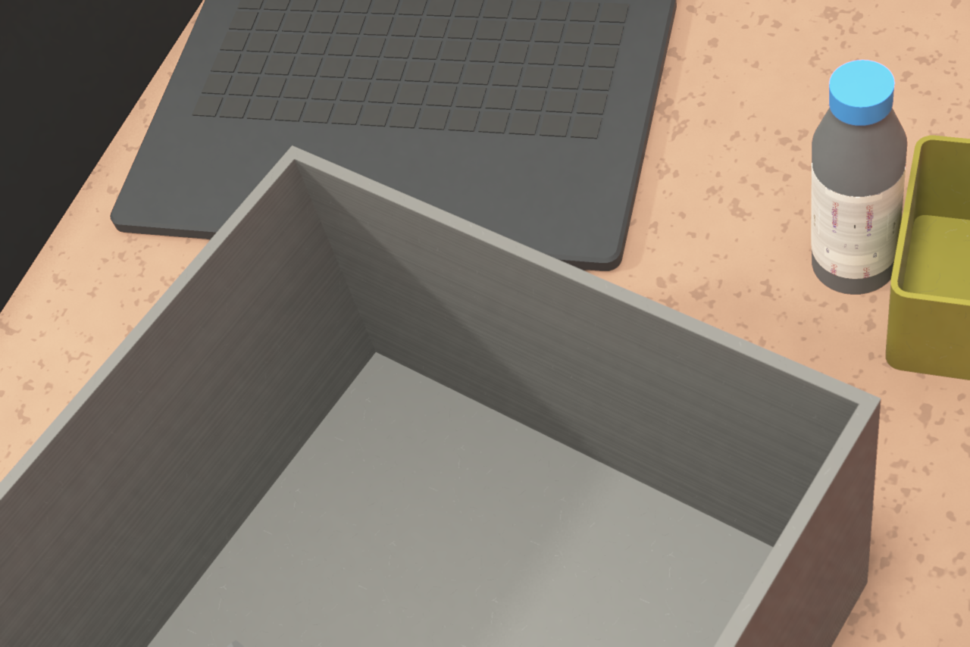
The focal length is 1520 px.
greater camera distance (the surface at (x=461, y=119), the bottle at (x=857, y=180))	the surface at (x=461, y=119)
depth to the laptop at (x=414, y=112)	94 centimeters
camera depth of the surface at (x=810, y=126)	89 centimeters
